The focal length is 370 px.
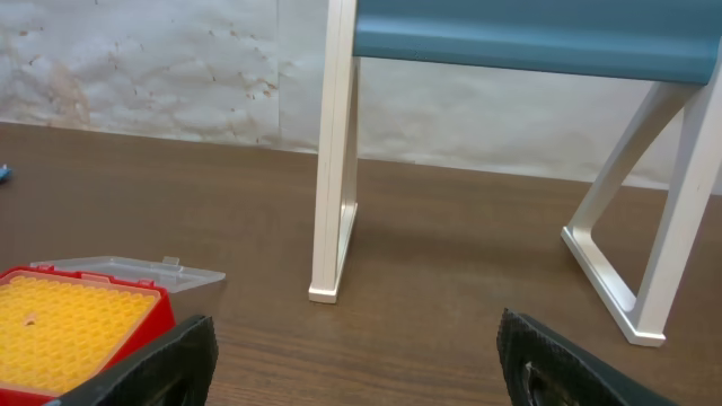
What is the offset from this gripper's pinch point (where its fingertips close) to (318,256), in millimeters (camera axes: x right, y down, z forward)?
(-36, 16, 236)

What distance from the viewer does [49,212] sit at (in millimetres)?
450

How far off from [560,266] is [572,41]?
24.9 centimetres

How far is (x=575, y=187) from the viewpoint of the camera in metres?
0.595

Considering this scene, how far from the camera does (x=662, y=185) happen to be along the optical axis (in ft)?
2.006

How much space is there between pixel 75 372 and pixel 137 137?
57.0 centimetres

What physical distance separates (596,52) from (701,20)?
6.9 centimetres

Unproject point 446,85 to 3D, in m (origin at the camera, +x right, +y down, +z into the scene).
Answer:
(0.137, -0.188, 0.578)

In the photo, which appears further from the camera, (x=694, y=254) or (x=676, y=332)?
(x=694, y=254)

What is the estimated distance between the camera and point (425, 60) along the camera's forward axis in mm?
285

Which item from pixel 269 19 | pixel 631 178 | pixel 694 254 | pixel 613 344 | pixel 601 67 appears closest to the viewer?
pixel 601 67

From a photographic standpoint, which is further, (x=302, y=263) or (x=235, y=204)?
(x=235, y=204)

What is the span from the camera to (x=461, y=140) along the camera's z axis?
61.4cm

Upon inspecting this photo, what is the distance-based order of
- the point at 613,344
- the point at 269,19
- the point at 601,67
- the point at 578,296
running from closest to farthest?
1. the point at 601,67
2. the point at 613,344
3. the point at 578,296
4. the point at 269,19

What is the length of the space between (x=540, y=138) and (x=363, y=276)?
0.405m

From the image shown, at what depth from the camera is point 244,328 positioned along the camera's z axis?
12.42 inches

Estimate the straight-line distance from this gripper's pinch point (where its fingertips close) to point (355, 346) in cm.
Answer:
22.4

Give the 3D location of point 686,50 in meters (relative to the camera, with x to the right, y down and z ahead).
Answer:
(0.235, -0.111, 0.264)

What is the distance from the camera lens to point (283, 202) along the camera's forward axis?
50.0 cm

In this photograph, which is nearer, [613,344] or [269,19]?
[613,344]

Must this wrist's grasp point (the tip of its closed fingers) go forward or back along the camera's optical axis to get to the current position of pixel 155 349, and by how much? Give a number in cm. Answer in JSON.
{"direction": "back", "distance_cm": 2.7}

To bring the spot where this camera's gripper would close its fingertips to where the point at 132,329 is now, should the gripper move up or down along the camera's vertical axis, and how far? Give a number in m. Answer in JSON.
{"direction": "down", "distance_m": 0.049}

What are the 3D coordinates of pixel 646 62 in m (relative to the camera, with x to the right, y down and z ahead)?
(0.210, -0.104, 0.267)

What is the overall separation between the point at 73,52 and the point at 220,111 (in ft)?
0.861

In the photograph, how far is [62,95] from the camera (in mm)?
660

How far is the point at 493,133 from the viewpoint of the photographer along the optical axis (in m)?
0.603

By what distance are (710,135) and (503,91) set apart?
1.081 feet
